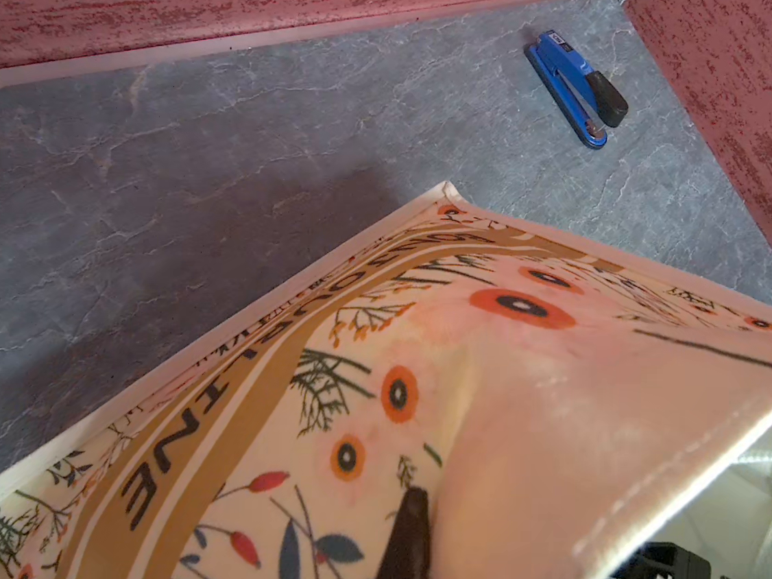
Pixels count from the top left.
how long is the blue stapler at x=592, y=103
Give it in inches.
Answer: Maybe 5.5 in.
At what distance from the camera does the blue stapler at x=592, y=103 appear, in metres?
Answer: It's about 0.573 m away.
